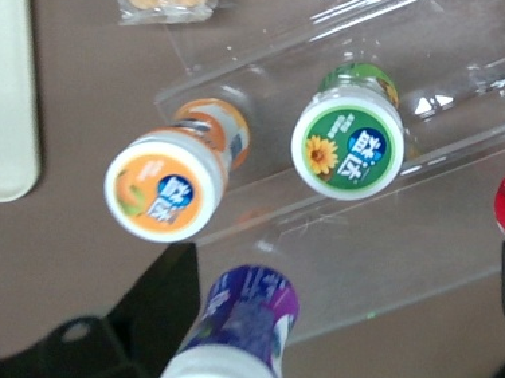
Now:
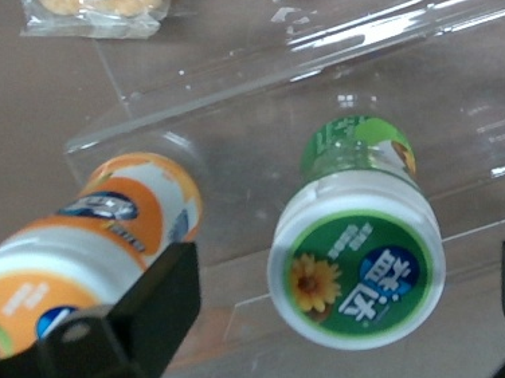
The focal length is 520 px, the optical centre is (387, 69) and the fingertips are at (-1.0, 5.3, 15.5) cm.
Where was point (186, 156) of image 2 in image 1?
[237, 100]
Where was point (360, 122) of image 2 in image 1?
[355, 66]
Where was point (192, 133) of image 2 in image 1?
[240, 83]
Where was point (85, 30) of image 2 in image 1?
[161, 18]
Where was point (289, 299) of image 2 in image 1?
[306, 166]
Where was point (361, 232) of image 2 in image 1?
[347, 120]
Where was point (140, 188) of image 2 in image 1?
[208, 117]
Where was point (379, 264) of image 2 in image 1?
[360, 140]
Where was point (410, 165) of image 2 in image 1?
[391, 94]
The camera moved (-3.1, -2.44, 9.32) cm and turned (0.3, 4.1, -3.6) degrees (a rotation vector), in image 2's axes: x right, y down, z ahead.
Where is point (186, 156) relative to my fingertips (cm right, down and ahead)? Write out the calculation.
In image 1: (237, 100)
Lens distortion: small
Corrected for the turn = (237, 100) rotated by (-0.3, -4.1, 3.6) degrees = (194, 93)
Shift in y = 93 - 156 = -63 px
Pixels from centre = 93 - 69 = 24 px
Depth = (focal length · move down - pixels from centre · move ahead) / shift = (520 · (-2.44) - 24 · 9.32) / (-63) = (-1268.8 - 223.68) / (-63) = -1492.48 / (-63) = 23.7 cm
Right of the camera = (x - centre x) · depth / focal length = (186 - 387) · 23.7 / 520 = -9.2 cm
Down from the camera = (y - centre y) · depth / focal length = (156 - 69) · 23.7 / 520 = 4.0 cm
Offset = (right, down, depth) - fingertips = (-9.2, 4.0, 23.7) - (-1.0, 5.3, 15.5) = (-8.2, -1.3, 8.2) cm
Between the fingers? no
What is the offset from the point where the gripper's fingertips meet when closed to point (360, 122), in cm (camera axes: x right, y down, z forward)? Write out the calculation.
In image 1: (355, 66)
Lens distortion: small
Corrected for the turn = (355, 66) rotated by (-0.3, -4.1, 3.6) degrees = (318, 66)
Shift in y = 66 - 122 = -56 px
Pixels from centre = 66 - 69 = -3 px
Depth = (focal length · move down - pixels from centre · move ahead) / shift = (520 · (-2.44) - (-3) · 9.32) / (-56) = (-1268.8 - (-27.96)) / (-56) = -1240.84 / (-56) = 22.2 cm
Right of the camera = (x - centre x) · depth / focal length = (360 - 387) · 22.2 / 520 = -1.2 cm
Down from the camera = (y - centre y) · depth / focal length = (122 - 69) · 22.2 / 520 = 2.3 cm
Offset = (right, down, depth) - fingertips = (-1.2, 2.3, 22.2) - (-1.0, 5.3, 15.5) = (-0.2, -3.0, 6.7) cm
Between the fingers? no
